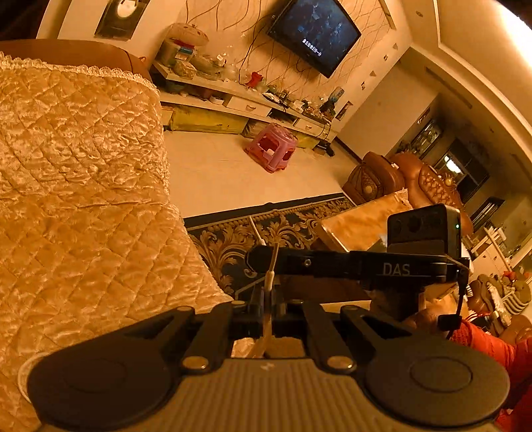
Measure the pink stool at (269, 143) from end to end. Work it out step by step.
Actual span ≈ 31.3 cm
Edges: (258, 133), (288, 160)
Span in the image = sqrt((288 - 258)^2 + (160 - 133)^2) = 40 px
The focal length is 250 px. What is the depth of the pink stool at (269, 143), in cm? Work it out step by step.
Depth = focal length * actual span / span in the image = 250 * 31.3 / 40 = 195.6 cm
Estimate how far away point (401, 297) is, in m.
0.177
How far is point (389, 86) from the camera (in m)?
3.233
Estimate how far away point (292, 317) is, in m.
0.099
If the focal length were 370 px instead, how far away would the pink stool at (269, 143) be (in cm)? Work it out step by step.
Depth = focal length * actual span / span in the image = 370 * 31.3 / 40 = 289.5 cm
